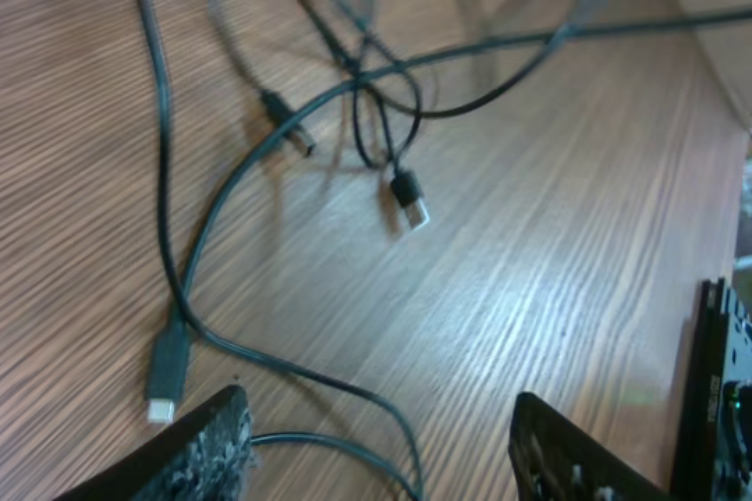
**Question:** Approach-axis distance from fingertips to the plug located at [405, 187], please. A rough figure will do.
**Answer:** 16 centimetres

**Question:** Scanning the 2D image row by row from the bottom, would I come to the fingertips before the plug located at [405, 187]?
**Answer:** Yes

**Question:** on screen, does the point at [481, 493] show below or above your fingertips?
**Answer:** Below

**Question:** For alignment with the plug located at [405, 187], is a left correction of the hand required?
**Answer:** No

